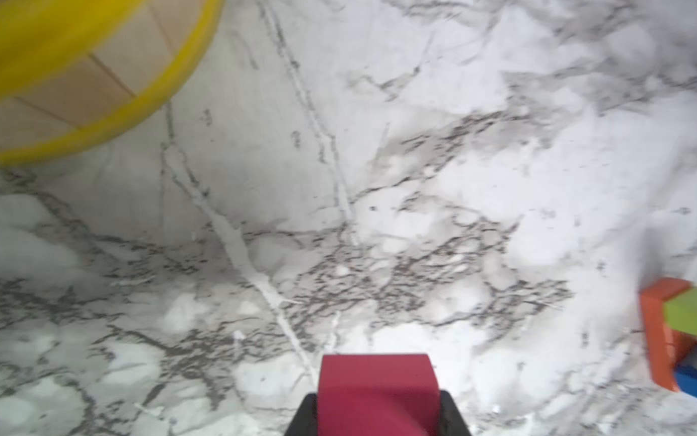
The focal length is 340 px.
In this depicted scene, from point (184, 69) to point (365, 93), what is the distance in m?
0.07

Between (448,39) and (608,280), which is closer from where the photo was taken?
(448,39)

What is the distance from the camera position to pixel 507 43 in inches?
6.74

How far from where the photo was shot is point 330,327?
15.0cm

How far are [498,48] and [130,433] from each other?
22.7cm

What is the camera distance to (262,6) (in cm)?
13.9

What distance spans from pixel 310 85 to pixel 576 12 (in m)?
0.16

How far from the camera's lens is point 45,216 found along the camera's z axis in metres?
0.12

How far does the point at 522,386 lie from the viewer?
181 mm

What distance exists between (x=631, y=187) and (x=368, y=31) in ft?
0.61

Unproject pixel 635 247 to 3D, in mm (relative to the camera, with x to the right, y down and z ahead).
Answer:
(183, 18, 202)

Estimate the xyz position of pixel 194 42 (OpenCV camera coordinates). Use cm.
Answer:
(-5.3, -5.7, 12.2)

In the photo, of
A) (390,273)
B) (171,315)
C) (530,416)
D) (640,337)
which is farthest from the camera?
(640,337)

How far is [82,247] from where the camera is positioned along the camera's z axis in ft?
0.41

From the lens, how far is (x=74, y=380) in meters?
0.13

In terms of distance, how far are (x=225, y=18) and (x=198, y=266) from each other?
0.09 metres

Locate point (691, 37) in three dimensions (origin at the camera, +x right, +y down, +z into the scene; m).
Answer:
(0.230, -0.113, 0.211)

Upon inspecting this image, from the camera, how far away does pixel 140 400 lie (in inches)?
5.18

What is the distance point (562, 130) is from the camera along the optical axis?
183mm

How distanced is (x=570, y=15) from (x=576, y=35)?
0.01 m

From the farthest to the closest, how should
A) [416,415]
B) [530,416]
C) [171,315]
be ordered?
[530,416] > [171,315] > [416,415]

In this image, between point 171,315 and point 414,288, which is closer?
point 171,315
